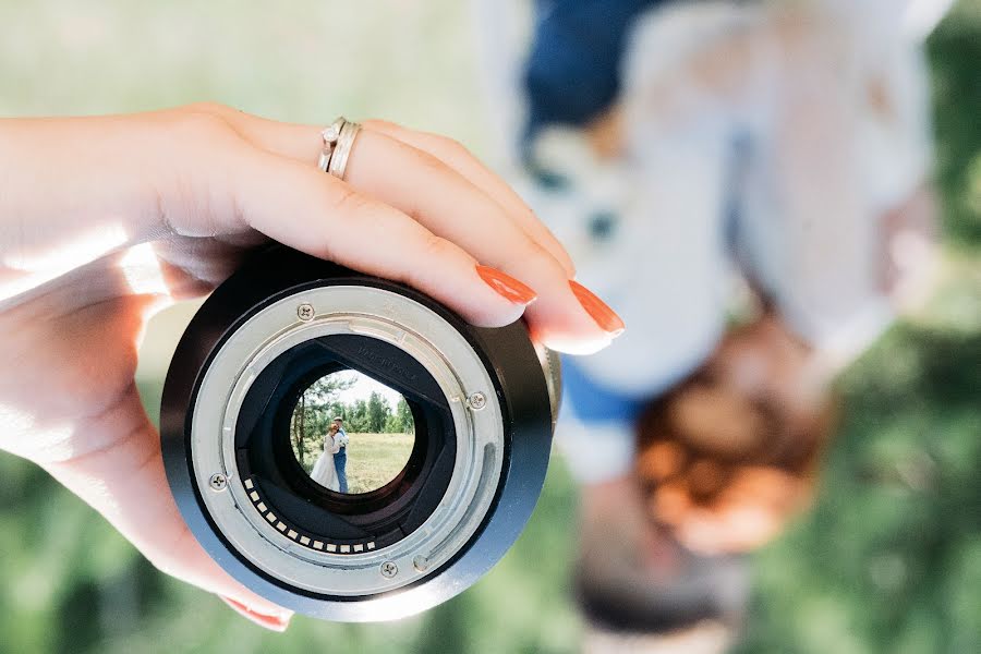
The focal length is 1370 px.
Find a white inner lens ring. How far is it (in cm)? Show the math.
Position in the image: (398, 334)
Edge pixels: (191, 434), (503, 445)
Span in the image = sqrt((503 - 191)^2 + (445 - 434)^2) = 312 px
True span ≈ 5.8 cm
Depth = focal length * true span / span in the image = 1370 * 5.8 / 312 = 25.5 cm
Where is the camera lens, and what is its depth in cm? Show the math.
Position in the image: (367, 463)
Edge pixels: (168, 382), (537, 493)
Span in the image = sqrt((537 - 168)^2 + (493 - 382)^2) = 385 px
True span ≈ 7.2 cm
Depth = focal length * true span / span in the image = 1370 * 7.2 / 385 = 25.6 cm
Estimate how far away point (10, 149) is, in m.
0.247
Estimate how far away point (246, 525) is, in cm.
25.7
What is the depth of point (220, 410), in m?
0.254
